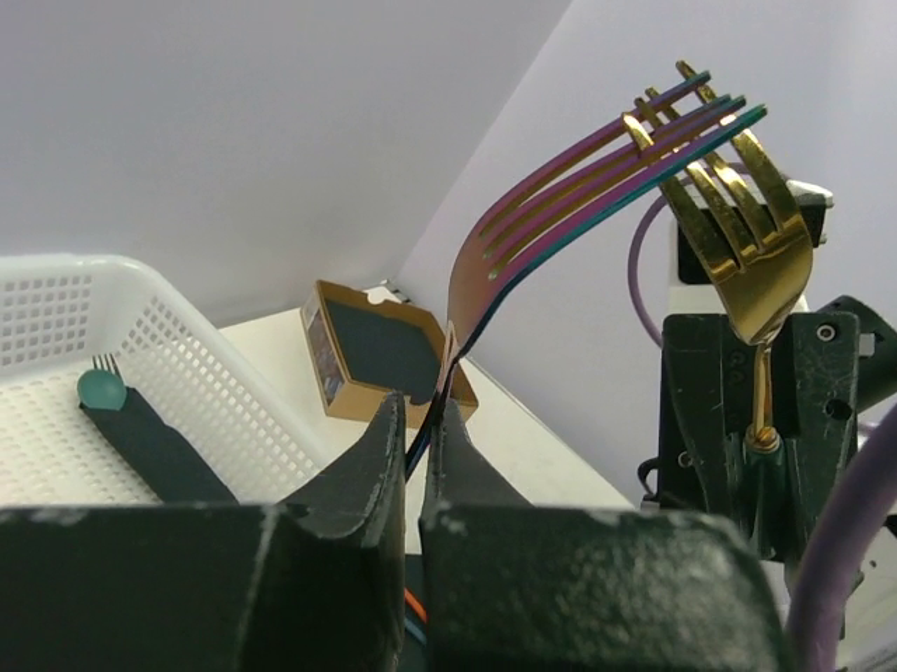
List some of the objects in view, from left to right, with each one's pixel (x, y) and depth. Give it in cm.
- white plastic basket: [58, 312], 48.0 cm
- cardboard box: [362, 350], 75.6 cm

